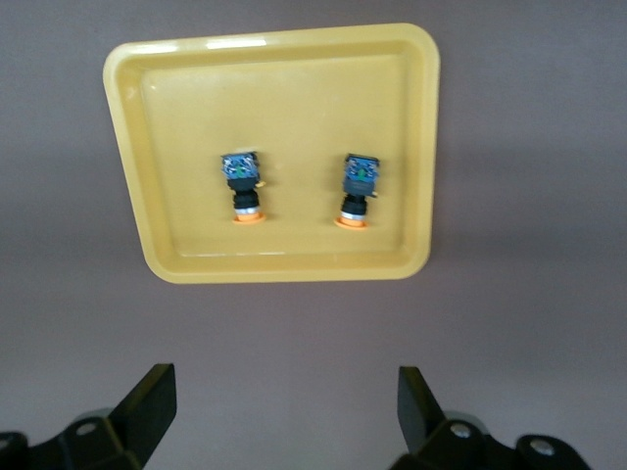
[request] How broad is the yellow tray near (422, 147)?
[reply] 334 mm or so.
